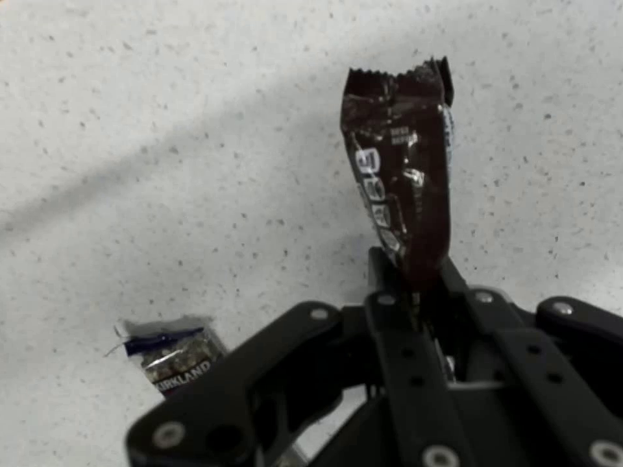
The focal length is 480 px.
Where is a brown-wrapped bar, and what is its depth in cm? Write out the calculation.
Location: (406, 168)
Edge pixels: (396, 74), (396, 265)
Span in pixels = 265 − 74 = 191 px
True span ≈ 5.3 cm
Depth = focal length × true span / span in pixels = 480 × 5.3 / 191 = 13.3 cm
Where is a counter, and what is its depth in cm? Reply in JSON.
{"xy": [584, 181], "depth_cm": 18.8}
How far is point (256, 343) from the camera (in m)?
0.110
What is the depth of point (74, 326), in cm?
23.1
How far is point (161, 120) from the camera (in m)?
0.188
